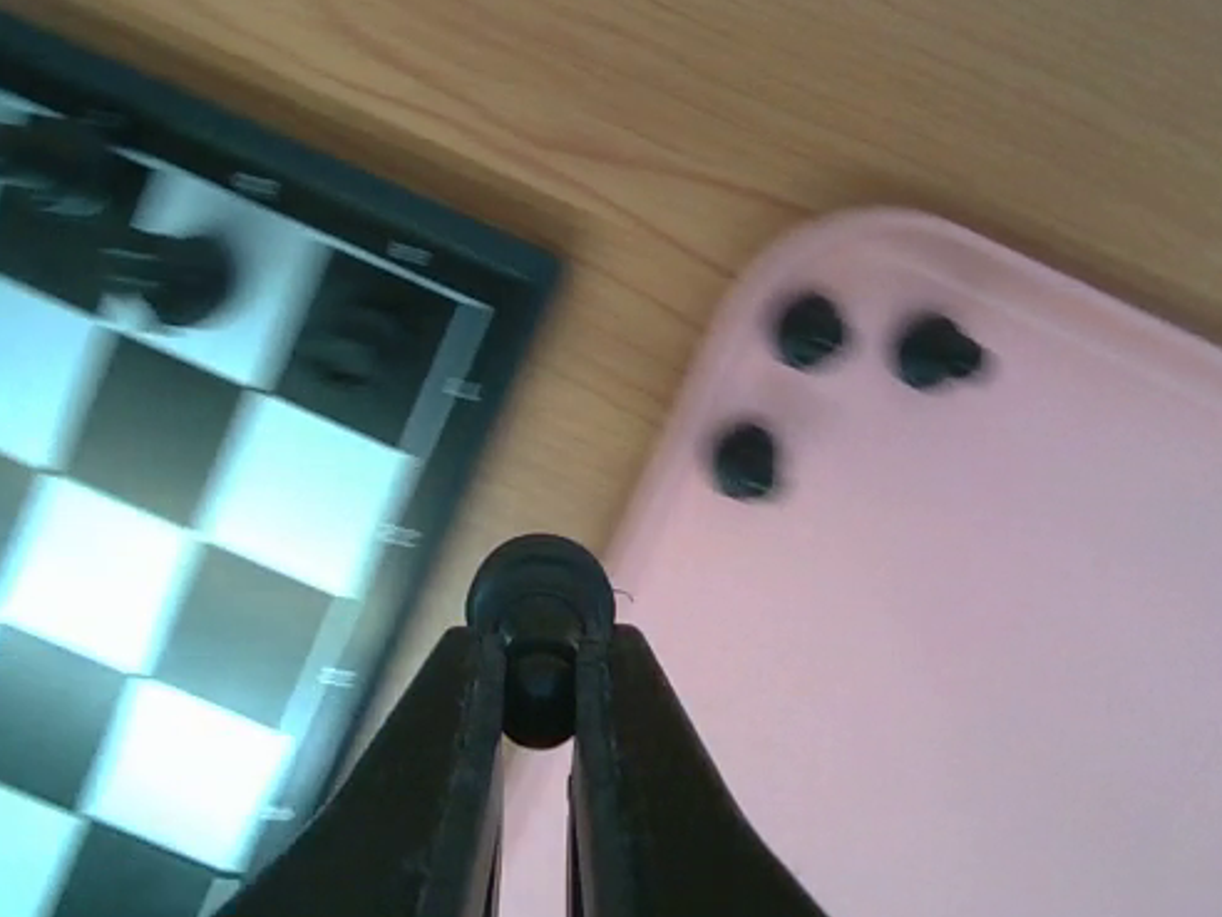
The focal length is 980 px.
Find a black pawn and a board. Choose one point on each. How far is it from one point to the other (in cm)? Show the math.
Black pawn: pixel (746, 448), depth ≈ 19.5 cm
Board: pixel (83, 560), depth ≈ 19.0 cm
Gap in the image plane ≈ 13.3 cm
Depth gap = 19.5 − 19.0 = 0.5 cm
Distance = √(gap in the image plane² + depth gap²) = √(13.3² + 0.5²) = 13.3 cm
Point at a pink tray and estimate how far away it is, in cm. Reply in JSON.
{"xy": [999, 672], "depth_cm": 20.5}
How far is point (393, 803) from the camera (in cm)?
6.0
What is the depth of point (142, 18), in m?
0.197
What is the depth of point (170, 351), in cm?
18.6
